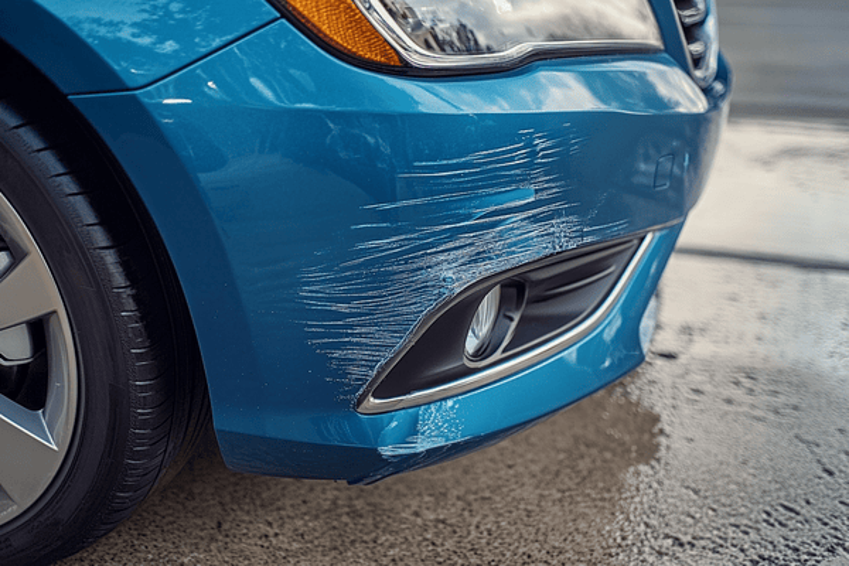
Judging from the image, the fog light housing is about 0.09 metres long.
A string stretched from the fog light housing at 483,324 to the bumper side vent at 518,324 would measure 0.04 metres.
